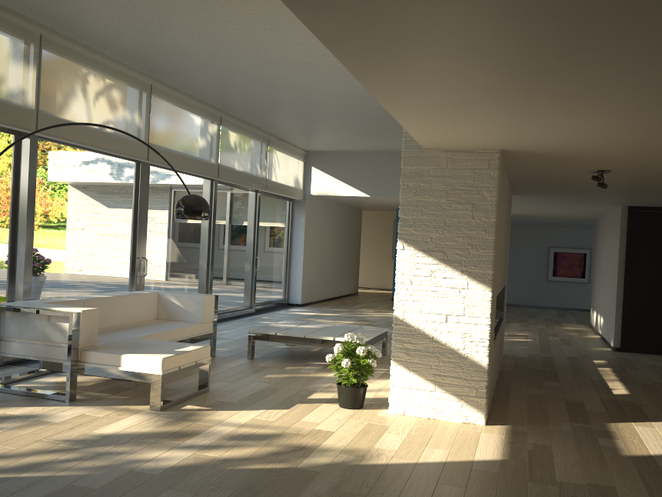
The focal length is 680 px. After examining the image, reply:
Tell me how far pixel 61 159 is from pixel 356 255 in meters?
11.5

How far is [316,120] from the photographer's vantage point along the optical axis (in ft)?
32.9

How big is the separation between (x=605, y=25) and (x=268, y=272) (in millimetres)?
10502

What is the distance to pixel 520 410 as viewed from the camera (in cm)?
540

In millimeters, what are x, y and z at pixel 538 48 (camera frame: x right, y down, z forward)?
(743, -715, 2476)

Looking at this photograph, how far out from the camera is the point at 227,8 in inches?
213

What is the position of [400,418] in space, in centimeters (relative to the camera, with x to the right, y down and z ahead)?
(50, 122, 490)

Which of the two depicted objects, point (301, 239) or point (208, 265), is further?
point (301, 239)

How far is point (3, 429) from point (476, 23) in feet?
11.7

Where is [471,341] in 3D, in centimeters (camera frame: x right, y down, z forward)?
(100, 67, 489)

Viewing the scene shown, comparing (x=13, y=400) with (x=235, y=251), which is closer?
(x=13, y=400)

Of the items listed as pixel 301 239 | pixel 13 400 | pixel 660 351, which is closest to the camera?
pixel 13 400

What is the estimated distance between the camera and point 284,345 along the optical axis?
26.6ft

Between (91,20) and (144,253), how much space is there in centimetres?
292

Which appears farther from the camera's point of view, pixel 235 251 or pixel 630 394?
pixel 235 251

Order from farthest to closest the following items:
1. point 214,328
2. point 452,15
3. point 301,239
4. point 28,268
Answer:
point 301,239
point 214,328
point 28,268
point 452,15

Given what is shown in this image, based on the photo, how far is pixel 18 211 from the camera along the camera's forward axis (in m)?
6.03

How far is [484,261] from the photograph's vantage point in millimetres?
4859

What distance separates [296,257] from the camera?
13387mm

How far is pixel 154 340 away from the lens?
18.1ft

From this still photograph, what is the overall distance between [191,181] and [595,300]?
734 centimetres

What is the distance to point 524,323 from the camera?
1247cm

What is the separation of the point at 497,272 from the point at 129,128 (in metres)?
4.36
